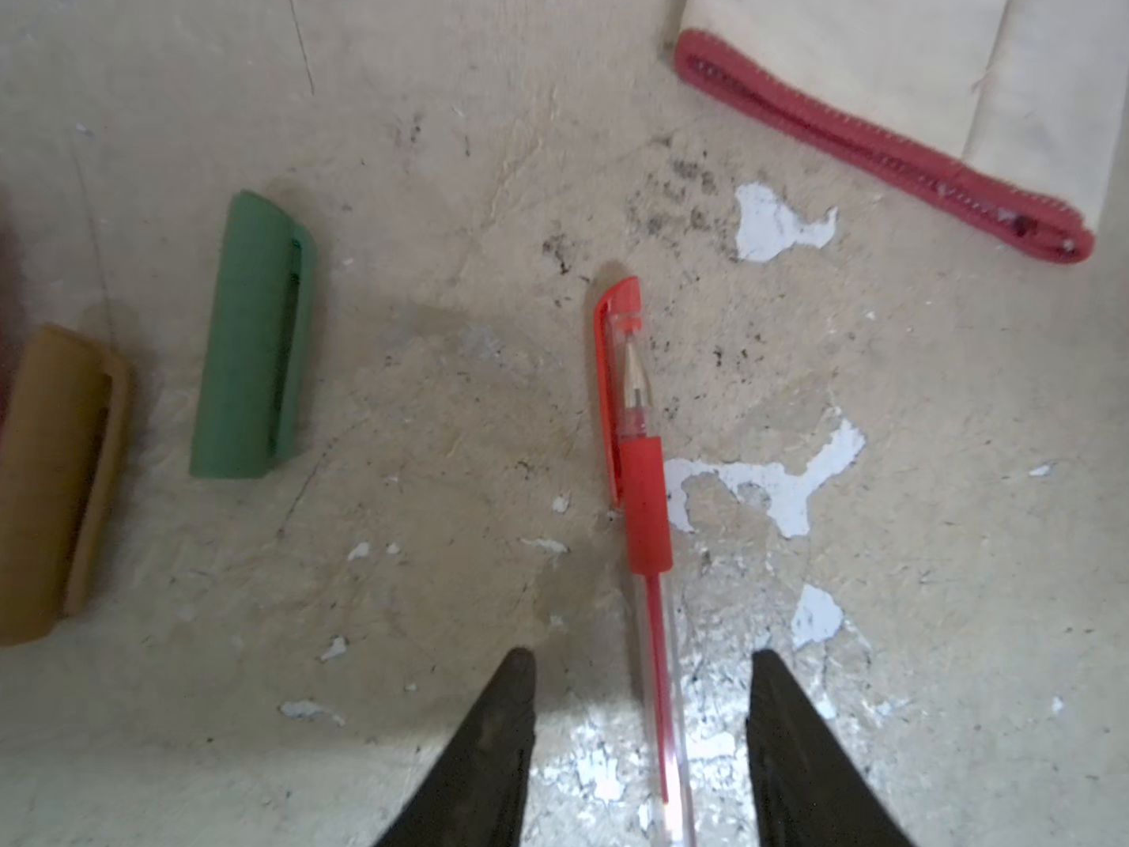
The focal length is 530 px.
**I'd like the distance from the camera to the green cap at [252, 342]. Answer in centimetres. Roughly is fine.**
11 centimetres.

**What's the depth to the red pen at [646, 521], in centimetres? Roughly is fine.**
12 centimetres.

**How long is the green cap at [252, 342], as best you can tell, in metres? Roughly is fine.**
0.05 metres.

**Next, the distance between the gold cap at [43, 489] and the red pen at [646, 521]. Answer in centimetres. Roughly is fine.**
12 centimetres.

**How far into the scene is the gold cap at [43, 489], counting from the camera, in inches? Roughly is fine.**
4 inches.

